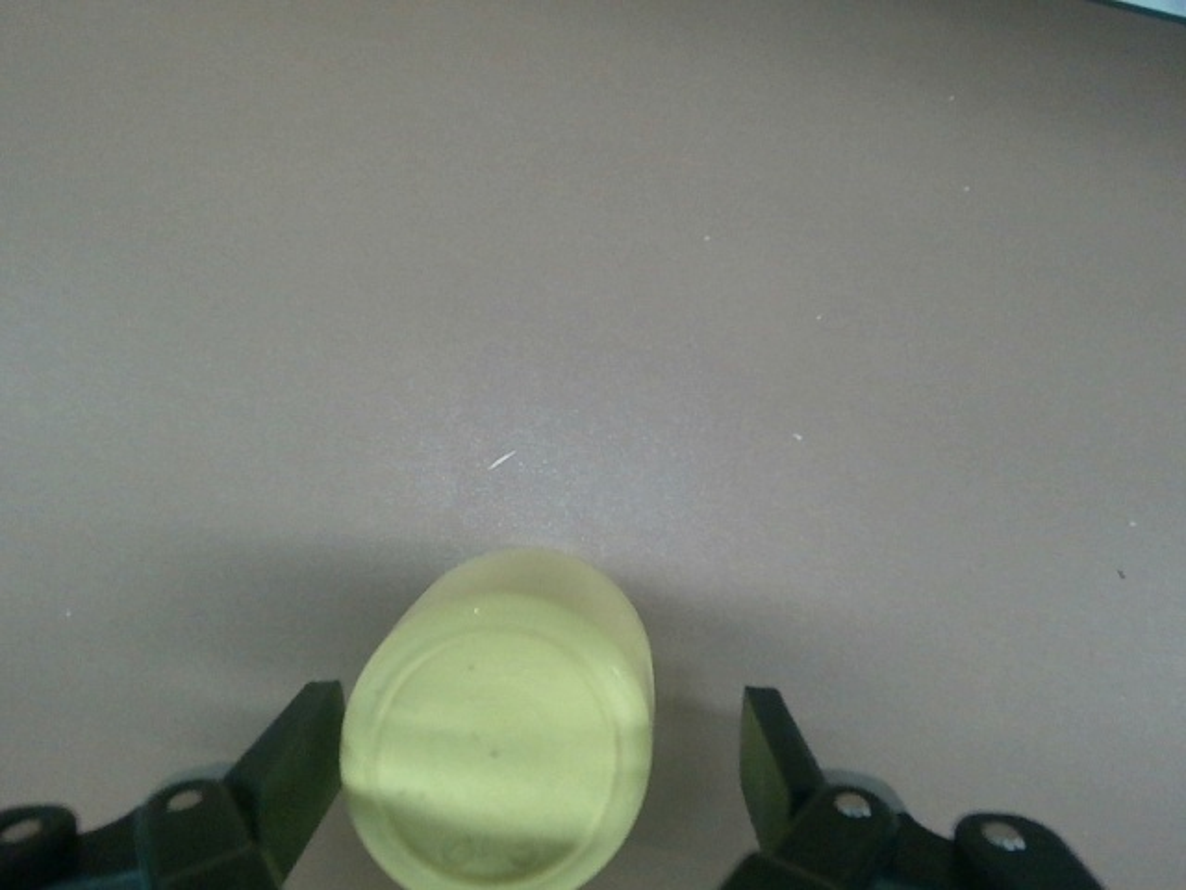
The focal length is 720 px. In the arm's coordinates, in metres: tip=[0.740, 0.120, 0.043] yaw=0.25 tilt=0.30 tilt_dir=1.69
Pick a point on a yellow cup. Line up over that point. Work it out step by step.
Yellow cup: pixel (501, 712)
Where the gripper would land: (550, 709)
Offset right in the picture ~ -0.008 m
Offset up in the picture ~ 0.006 m
Picture right, in the arm's axes = (cos(yaw), sin(yaw)) = (cos(0.25), sin(0.25)) = (0.969, 0.247)
Picture up, in the arm's axes = (-sin(yaw), cos(yaw)) = (-0.247, 0.969)
Move = offset right * picture right + offset up * picture up = -0.008 * (0.969, 0.247) + 0.006 * (-0.247, 0.969) = (-0.009, 0.004) m
Goal = tip + move = (0.740, 0.120) + (-0.009, 0.004) = (0.731, 0.124) m
Distance to move = sqrt((-0.009)**2 + 0.004**2) = 0.010 m
Lined up before the move (within 0.02 m)? 0.010 < 0.02, so yes
